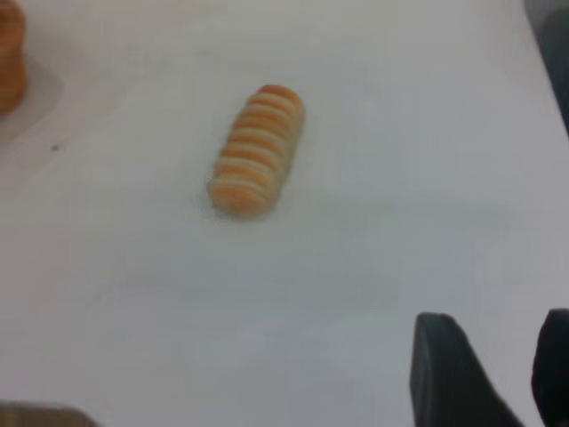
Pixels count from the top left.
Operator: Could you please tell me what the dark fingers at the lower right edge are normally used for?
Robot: Gripping and picking up objects
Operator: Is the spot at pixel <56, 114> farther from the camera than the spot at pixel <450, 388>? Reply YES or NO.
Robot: YES
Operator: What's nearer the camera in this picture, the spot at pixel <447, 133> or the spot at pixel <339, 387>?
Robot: spot at pixel <339, 387>
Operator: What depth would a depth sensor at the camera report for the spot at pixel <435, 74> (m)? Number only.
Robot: 0.590
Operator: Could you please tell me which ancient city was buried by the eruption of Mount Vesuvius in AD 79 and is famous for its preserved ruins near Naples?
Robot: Pompeii
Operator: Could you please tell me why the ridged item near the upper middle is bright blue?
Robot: The ridged item is actually golden brown, not blue.
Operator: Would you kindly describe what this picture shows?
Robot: A golden-brown, ridged item that looks like bread lies on a pale surface, with black gripper fingers at the lower right and parts of brownish objects at the left edge.
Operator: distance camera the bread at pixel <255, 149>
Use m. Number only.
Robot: 0.480
